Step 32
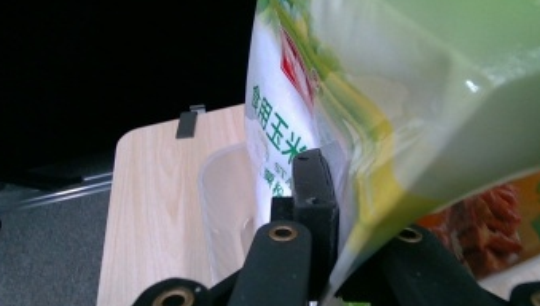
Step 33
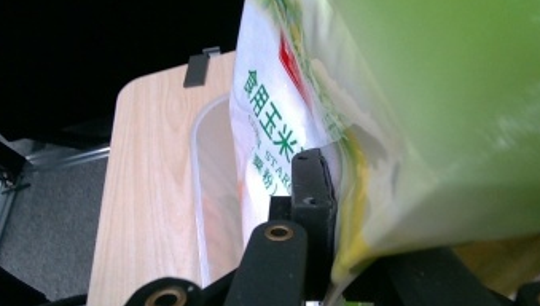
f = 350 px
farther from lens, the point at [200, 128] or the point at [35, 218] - the point at [35, 218]
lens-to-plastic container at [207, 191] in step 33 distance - 0.18 meters
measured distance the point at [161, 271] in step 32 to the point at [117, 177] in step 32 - 0.13 meters
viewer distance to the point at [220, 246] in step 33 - 0.17 meters
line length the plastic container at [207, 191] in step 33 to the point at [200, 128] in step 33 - 0.04 meters
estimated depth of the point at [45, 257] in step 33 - 1.05 meters
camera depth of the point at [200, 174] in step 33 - 0.18 meters
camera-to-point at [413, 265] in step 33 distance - 0.06 meters
